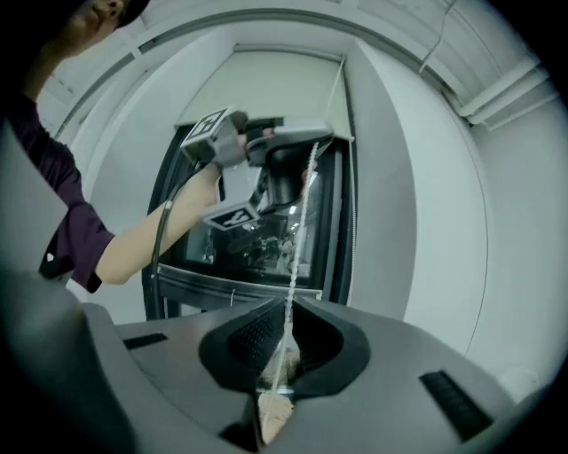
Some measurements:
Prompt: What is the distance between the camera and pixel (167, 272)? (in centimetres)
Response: roughly 39.4 centimetres

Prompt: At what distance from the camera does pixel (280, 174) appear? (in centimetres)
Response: roughly 16.7 centimetres

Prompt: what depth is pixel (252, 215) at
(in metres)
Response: roughly 0.148 metres

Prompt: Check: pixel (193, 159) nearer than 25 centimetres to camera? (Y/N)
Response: Y

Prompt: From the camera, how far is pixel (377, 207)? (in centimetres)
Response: roughly 32.9 centimetres

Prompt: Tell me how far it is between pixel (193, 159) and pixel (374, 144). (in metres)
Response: roughly 0.489 metres

